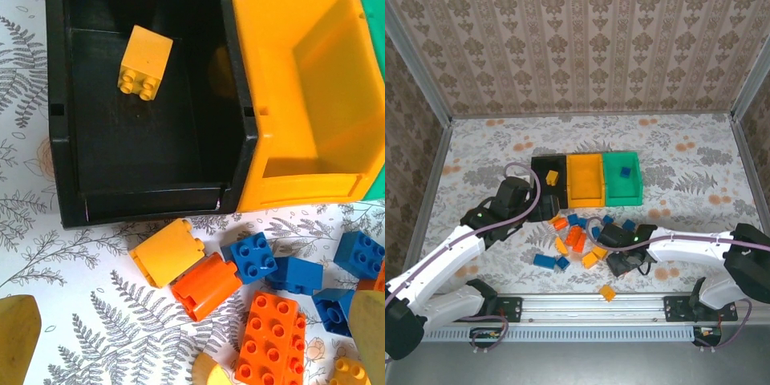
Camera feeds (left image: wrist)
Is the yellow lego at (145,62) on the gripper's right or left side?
left
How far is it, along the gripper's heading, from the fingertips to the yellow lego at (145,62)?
18.3 cm
